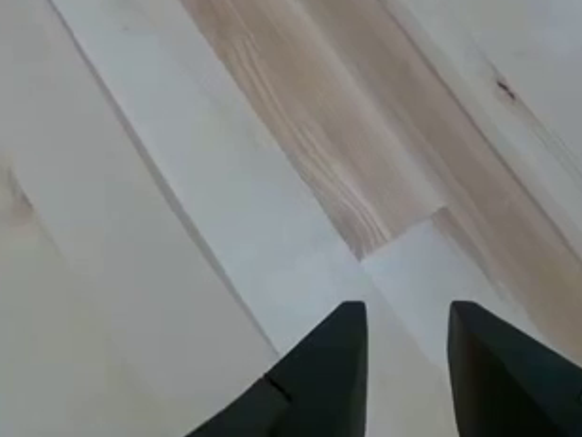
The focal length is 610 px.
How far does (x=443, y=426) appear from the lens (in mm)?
211

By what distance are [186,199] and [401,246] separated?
0.08 m

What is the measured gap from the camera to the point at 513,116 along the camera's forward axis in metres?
0.26

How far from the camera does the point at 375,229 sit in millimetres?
233

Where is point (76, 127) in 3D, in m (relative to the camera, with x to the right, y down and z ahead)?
(-0.077, -0.033, 0.233)

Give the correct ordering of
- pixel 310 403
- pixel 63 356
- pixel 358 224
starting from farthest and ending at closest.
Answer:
pixel 358 224 > pixel 63 356 > pixel 310 403

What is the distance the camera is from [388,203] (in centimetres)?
23.7

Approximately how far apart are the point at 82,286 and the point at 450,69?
0.17m

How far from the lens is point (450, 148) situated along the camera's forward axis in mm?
249

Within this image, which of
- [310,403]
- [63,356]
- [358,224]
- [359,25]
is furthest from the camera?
[359,25]

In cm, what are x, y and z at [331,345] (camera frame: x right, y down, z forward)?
(0.6, 1.8, 8.5)

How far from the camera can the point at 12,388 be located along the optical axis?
0.663 feet

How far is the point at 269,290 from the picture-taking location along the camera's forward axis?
0.22 meters

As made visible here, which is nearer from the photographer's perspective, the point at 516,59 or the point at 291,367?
the point at 291,367

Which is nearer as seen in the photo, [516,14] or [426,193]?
[426,193]

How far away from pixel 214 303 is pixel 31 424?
67 millimetres

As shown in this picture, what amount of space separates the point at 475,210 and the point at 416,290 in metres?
0.04

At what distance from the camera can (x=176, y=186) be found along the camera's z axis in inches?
9.06

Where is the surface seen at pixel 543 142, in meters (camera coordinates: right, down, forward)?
(0.109, -0.033, 0.255)

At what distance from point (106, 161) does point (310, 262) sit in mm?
82

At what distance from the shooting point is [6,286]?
8.35 inches

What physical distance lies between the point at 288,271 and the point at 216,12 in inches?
4.44

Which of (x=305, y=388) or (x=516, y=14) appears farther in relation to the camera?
(x=516, y=14)
